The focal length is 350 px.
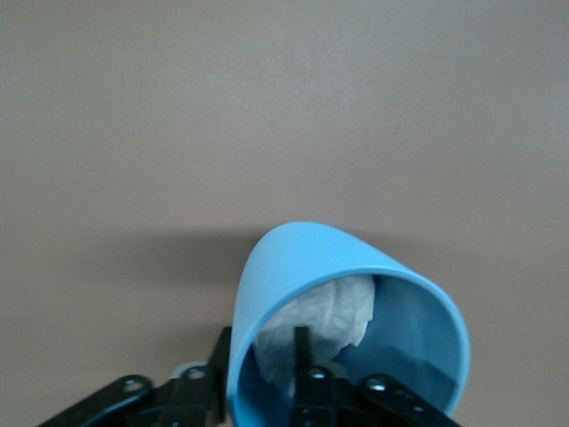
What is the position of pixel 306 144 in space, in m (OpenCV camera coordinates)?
(0.011, -0.042, 0.199)

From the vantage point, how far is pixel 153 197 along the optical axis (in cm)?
20.1

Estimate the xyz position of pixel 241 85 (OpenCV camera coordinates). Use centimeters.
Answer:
(-2.6, -7.4, 19.3)

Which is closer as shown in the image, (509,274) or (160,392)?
(160,392)

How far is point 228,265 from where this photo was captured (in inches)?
8.19

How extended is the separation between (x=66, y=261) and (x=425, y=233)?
0.712ft

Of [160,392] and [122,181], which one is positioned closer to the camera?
[160,392]

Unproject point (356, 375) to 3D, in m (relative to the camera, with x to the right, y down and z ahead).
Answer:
(0.036, 0.082, 0.178)

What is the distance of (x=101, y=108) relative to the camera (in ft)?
0.633

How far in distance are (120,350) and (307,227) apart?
0.462ft

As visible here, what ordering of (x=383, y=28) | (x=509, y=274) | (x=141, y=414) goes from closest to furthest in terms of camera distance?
(x=141, y=414)
(x=383, y=28)
(x=509, y=274)

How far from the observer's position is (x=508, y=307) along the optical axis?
217mm

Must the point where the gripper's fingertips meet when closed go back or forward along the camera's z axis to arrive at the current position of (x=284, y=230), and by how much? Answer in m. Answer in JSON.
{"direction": "forward", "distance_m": 0.028}

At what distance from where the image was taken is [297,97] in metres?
0.195

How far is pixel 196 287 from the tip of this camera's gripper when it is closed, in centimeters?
6.7

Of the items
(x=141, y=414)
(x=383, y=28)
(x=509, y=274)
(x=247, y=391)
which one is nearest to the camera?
(x=141, y=414)

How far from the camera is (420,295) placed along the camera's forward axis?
175 millimetres

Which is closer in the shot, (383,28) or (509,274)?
(383,28)

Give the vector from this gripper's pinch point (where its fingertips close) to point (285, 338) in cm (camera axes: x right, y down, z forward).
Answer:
(1.0, 0.0, 1.2)

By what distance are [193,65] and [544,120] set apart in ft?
0.675

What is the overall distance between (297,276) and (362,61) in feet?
0.432

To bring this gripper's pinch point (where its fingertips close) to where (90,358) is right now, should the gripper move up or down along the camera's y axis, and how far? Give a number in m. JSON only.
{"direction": "down", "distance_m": 0.026}

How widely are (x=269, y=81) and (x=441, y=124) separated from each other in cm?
10.2

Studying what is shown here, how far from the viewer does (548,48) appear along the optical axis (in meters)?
0.195

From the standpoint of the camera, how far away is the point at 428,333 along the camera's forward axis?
16.7 centimetres

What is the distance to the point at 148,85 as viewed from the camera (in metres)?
0.192

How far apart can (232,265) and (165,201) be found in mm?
54
